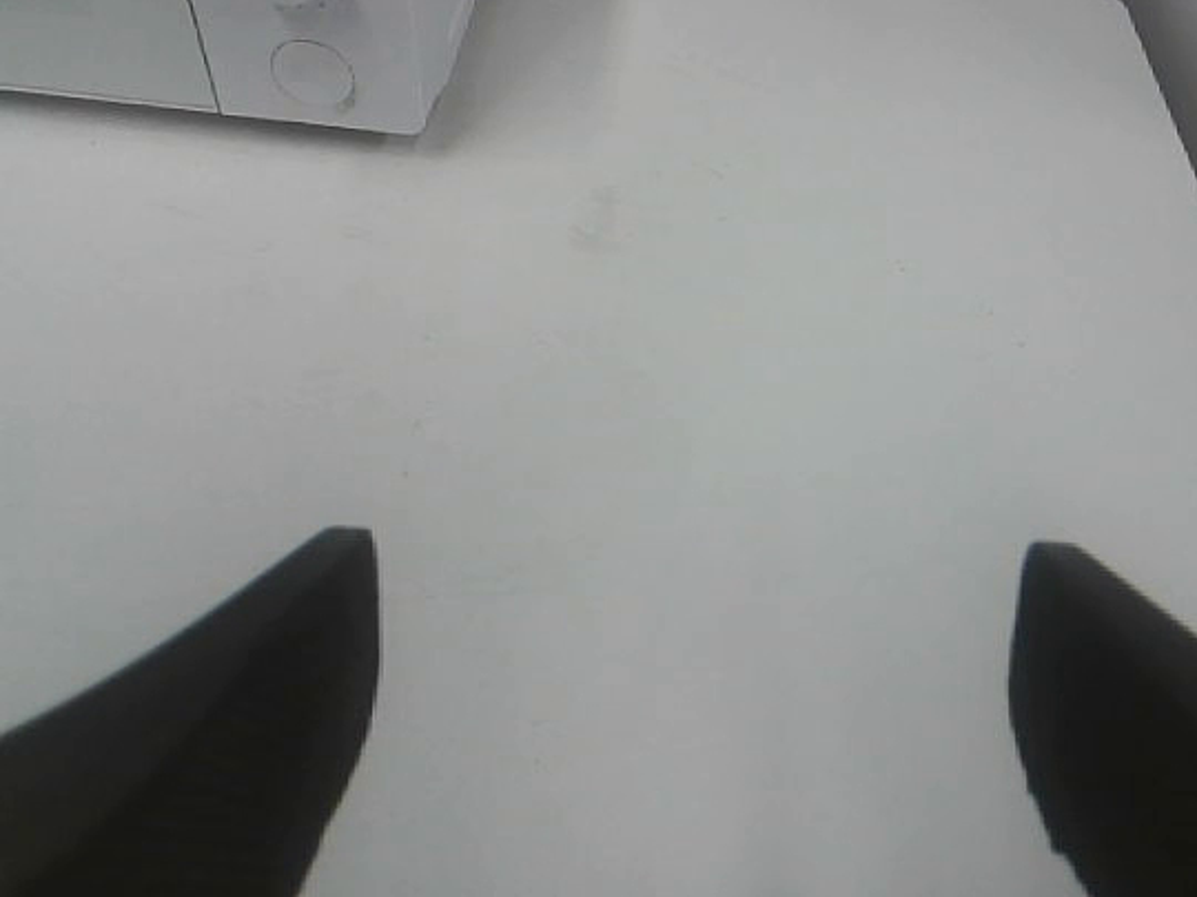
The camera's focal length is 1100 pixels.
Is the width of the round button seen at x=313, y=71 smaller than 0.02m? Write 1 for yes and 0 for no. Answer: 0
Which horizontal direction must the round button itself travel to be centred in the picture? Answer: right
